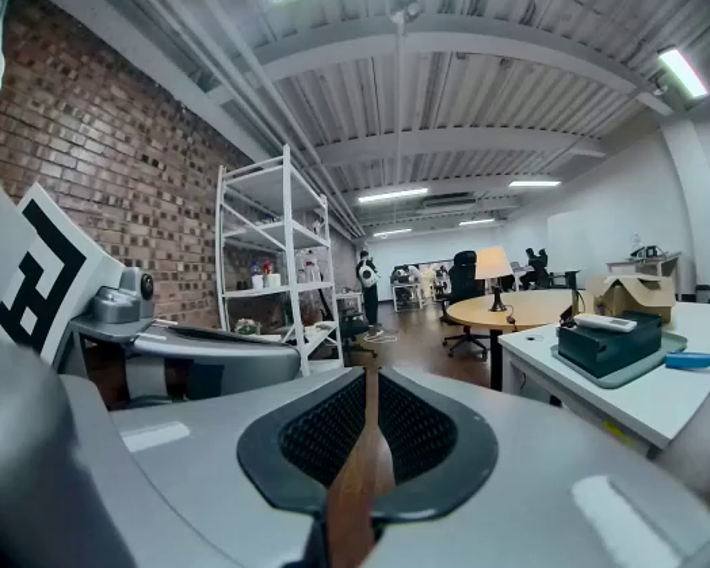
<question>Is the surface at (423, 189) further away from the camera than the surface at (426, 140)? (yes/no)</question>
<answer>yes</answer>
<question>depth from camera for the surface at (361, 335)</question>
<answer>The camera is 3.71 m from the surface at (361, 335).</answer>
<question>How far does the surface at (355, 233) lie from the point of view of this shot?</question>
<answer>The camera is 5.32 m from the surface at (355, 233).</answer>
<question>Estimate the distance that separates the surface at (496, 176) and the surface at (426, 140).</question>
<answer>My estimate is 2.64 m.</answer>
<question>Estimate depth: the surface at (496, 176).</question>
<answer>Estimated at 3.66 m.</answer>
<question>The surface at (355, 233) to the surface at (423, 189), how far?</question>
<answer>About 2.50 m.</answer>
